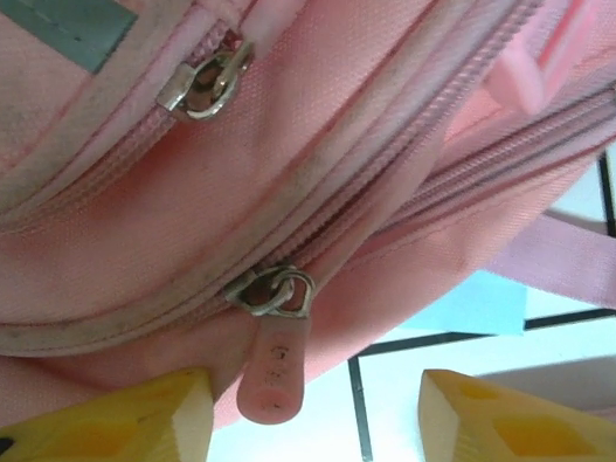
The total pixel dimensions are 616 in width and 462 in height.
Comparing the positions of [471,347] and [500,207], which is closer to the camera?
[500,207]

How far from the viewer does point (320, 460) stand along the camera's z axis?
16.7 cm

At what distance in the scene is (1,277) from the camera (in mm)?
93

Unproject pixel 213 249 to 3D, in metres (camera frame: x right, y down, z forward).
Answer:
(-0.018, 0.004, 0.088)

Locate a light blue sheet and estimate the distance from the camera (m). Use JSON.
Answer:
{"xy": [469, 305], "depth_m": 0.163}

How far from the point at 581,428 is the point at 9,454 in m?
0.08

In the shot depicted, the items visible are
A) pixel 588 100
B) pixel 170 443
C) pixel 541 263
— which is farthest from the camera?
pixel 541 263

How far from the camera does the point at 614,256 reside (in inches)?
6.42

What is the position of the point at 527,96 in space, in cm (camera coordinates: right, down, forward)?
(4.9, -3.0, 10.3)

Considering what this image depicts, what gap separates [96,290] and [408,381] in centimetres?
11.5

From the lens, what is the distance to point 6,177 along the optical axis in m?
0.08

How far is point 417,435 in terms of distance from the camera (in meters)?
0.17

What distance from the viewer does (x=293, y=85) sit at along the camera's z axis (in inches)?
3.12

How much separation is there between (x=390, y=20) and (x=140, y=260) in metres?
0.06

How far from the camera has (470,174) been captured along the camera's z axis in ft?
0.40

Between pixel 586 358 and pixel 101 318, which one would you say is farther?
pixel 586 358

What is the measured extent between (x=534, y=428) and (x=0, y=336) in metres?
0.10

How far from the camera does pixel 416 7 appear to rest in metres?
0.07
